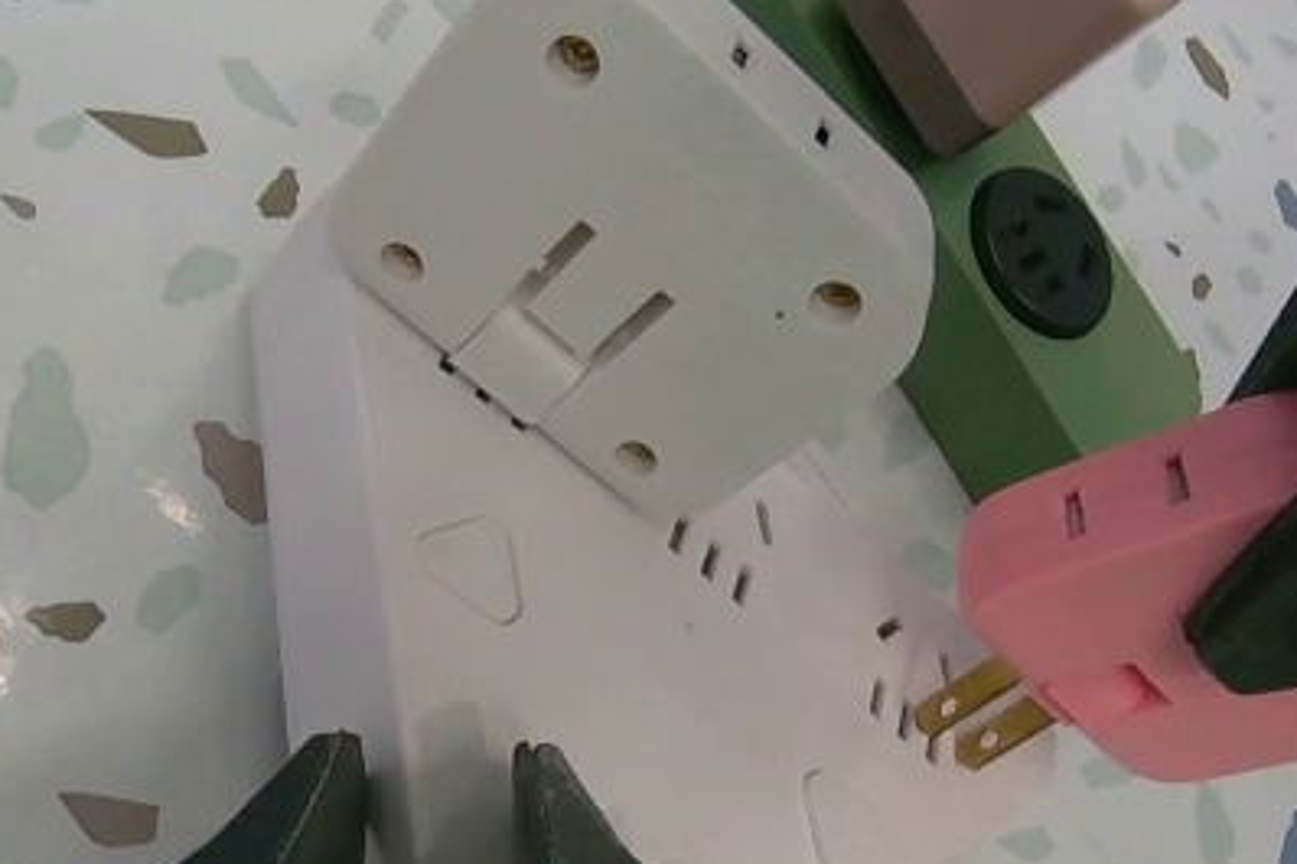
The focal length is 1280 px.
With x increasing rightward in the image, would sorting the list [the square white adapter, the green power strip at pixel (1041, 301)] by ascending x leave it unchanged?
=> Yes
If you widened the canvas to add room next to the green power strip at pixel (1041, 301) on the side away from the square white adapter, which edge would you extend, left or right?
=> Right
